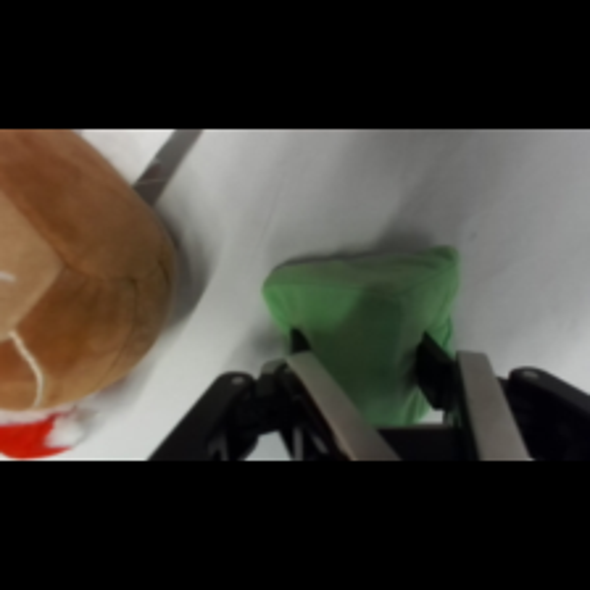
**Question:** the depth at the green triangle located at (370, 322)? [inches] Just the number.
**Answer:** 4.9

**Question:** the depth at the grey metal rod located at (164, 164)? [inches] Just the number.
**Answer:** 5.7

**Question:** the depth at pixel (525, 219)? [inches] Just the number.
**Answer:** 6.2

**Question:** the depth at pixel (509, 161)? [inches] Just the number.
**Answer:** 5.9

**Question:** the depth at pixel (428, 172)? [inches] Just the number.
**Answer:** 5.9

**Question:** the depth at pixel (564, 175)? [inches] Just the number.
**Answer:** 5.9

